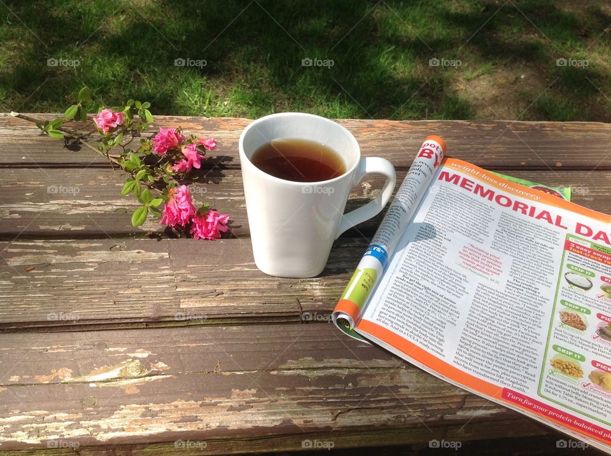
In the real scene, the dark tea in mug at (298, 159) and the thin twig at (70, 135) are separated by 23.5 cm, point to point.
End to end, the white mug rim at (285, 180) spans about 8.7 cm.
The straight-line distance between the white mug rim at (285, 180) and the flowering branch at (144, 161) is 20.9 cm.
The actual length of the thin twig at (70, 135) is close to 10.3 cm.
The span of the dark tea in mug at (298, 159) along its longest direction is 7.0 cm.
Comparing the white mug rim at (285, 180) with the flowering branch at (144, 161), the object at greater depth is the flowering branch.
